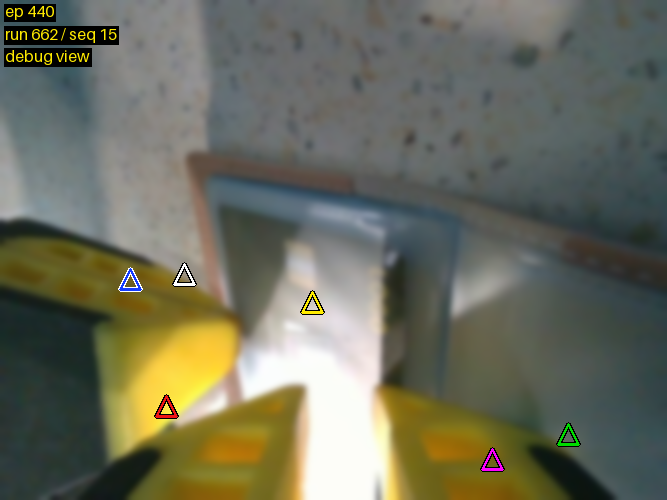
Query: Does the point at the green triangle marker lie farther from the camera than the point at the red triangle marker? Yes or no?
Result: no
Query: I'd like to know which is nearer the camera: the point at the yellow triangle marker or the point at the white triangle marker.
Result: the point at the yellow triangle marker
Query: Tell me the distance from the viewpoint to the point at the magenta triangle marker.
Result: approx. 61 mm
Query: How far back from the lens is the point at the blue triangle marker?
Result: approx. 110 mm
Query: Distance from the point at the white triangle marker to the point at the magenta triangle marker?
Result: approx. 130 mm
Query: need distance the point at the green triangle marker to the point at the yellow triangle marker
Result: approx. 61 mm
